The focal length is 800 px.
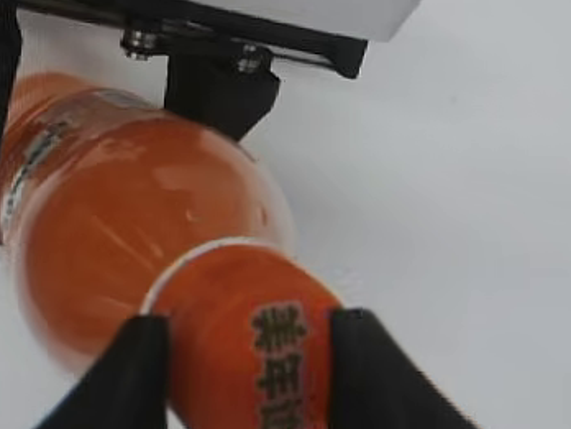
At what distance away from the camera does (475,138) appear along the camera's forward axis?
40.1 centimetres

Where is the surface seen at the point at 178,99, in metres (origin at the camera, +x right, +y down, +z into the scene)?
(-0.034, -0.037, 0.256)

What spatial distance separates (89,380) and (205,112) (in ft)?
0.52

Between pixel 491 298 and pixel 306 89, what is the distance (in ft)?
0.50

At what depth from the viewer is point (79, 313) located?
137mm

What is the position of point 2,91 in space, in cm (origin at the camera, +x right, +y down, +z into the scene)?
(-7.5, -3.3, 21.3)

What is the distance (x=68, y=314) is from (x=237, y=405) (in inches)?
1.77

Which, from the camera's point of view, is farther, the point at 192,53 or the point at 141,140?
the point at 192,53

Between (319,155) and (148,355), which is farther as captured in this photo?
(319,155)

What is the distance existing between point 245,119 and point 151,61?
10.6 centimetres

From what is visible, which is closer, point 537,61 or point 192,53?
point 192,53

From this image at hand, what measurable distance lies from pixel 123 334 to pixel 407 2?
96 mm

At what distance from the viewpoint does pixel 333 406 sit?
116mm

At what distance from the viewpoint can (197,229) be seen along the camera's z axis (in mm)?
139

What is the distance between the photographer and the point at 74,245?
0.14m

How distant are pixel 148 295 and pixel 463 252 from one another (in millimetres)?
311

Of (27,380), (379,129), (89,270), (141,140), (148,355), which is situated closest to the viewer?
(148,355)

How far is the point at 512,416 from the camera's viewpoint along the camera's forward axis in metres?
0.44

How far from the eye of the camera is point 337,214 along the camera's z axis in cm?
38.2

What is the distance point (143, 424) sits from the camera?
96 mm

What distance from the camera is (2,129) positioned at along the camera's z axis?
217 mm

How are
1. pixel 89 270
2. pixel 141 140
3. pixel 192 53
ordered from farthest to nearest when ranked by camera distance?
pixel 192 53 → pixel 141 140 → pixel 89 270

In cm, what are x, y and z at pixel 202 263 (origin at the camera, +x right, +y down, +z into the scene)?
(-1.2, 0.7, 11.8)
